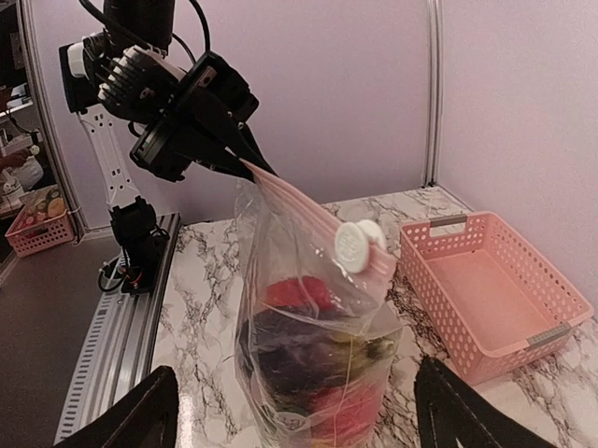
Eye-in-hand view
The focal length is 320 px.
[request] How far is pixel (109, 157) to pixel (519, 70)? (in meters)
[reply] 0.795 meters.
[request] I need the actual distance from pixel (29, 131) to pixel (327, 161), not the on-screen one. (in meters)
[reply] 0.866 meters.
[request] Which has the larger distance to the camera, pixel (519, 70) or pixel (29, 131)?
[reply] Pixel (29, 131).
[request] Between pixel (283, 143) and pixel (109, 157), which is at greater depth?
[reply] Pixel (283, 143).
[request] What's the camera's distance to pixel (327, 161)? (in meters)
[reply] 0.845 meters.
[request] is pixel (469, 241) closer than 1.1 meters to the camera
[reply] Yes.
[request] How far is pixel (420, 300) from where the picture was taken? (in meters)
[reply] 0.471 meters.
